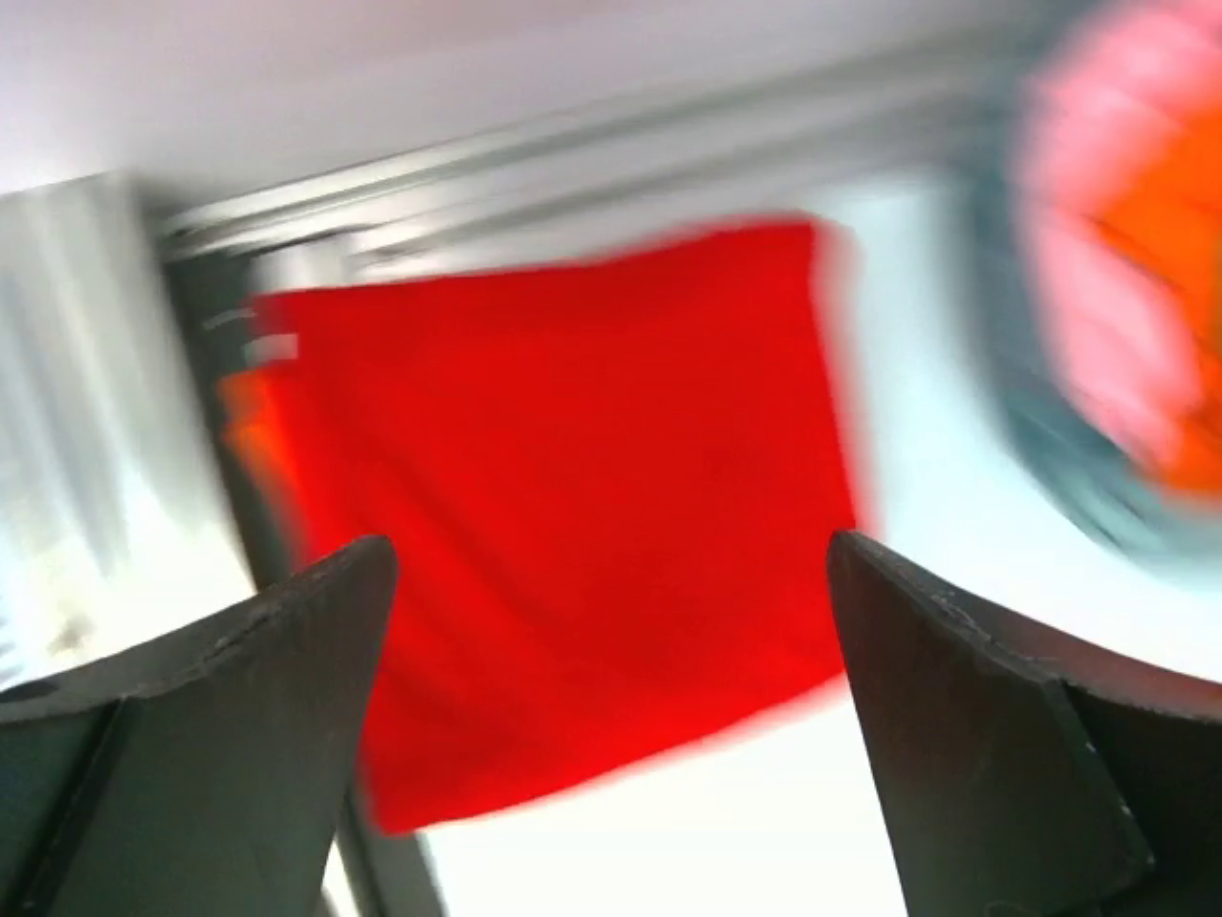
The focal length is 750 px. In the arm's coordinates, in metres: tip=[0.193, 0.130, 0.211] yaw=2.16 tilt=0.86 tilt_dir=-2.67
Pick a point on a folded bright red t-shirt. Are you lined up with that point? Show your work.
Folded bright red t-shirt: at (571, 514)
Going straight down, the gripper lands at: (554, 493)
Gap right in the picture: about 0.008 m
Gap up in the picture: about -0.010 m
Picture right, in the arm's axes = (cos(yaw), sin(yaw)) = (cos(2.16), sin(2.16)) = (-0.556, 0.831)
Picture up, in the arm's axes = (-sin(yaw), cos(yaw)) = (-0.831, -0.556)
Move = gap right * picture right + gap up * picture up = 0.008 * (-0.556, 0.831) + (-0.010) * (-0.831, -0.556) = (0.004, 0.012) m
New position = tip + move = (0.193, 0.130) + (0.004, 0.012) = (0.197, 0.142) m
Length of the move = sqrt(0.004^2 + 0.012^2) = 0.013 m
Lined up (within 0.02 m)? 0.013 < 0.02, so yes
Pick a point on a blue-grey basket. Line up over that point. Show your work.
Blue-grey basket: at (1060, 478)
Going straight down, the gripper lands at: (554, 493)
Gap right in the picture: about 0.223 m
Gap up in the picture: about 0.006 m
Picture right, in the arm's axes = (cos(yaw), sin(yaw)) = (cos(2.16), sin(2.16)) = (-0.556, 0.831)
Picture up, in the arm's axes = (-sin(yaw), cos(yaw)) = (-0.831, -0.556)
Move = gap right * picture right + gap up * picture up = 0.223 * (-0.556, 0.831) + 0.006 * (-0.831, -0.556) = (-0.129, 0.182) m
New position = tip + move = (0.193, 0.130) + (-0.129, 0.182) = (0.064, 0.312) m
Length of the move = sqrt((-0.129)^2 + 0.182^2) = 0.223 m
Lined up before the move (within 0.02 m)? 0.223 >= 0.02, so no
